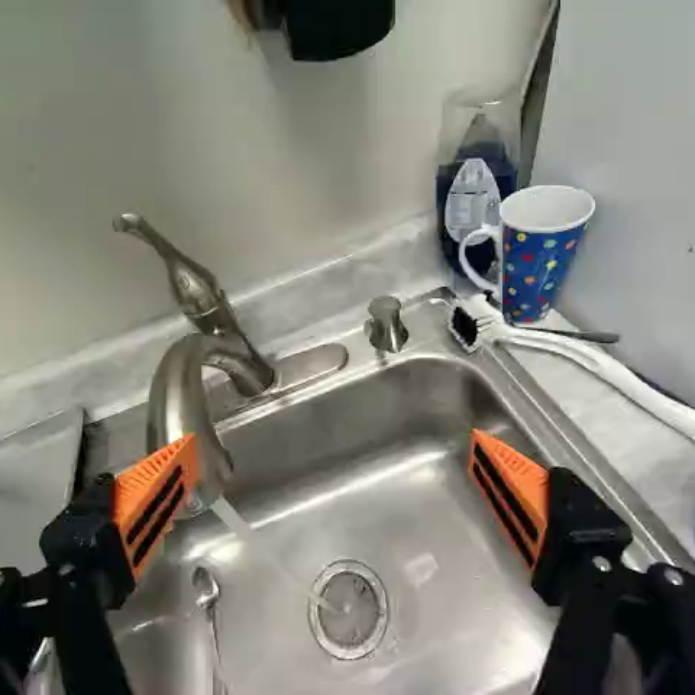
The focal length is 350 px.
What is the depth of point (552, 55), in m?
0.344
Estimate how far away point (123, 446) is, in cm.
46.9
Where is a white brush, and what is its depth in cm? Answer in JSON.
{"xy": [477, 326], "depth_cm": 39.8}
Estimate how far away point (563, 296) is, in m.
0.429
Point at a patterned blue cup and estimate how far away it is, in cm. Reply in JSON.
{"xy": [543, 217], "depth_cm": 36.1}
